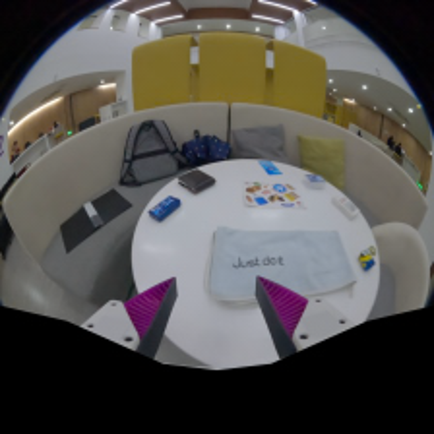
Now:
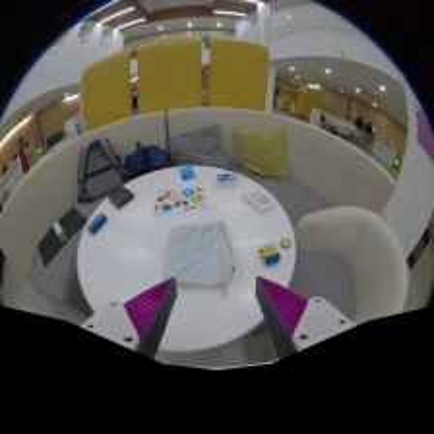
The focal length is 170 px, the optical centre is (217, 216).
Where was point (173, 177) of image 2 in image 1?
[255, 169]
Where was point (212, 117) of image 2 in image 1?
[276, 117]
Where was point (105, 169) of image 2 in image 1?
[158, 152]
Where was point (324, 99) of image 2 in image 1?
[359, 115]
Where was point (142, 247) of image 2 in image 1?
[242, 243]
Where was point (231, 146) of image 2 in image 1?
[293, 149]
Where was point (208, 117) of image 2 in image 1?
[272, 116]
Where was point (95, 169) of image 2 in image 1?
[146, 151]
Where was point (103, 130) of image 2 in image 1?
[157, 112]
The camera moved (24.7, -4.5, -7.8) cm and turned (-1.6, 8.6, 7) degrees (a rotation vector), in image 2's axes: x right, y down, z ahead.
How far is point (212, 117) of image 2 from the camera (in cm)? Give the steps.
In image 1: (276, 117)
Lens distortion: too large to triangulate
Depth by eye ≈ 124.2 cm
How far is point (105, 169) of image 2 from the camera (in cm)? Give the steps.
In image 1: (158, 152)
Lens distortion: too large to triangulate
Depth by eye ≈ 106.2 cm
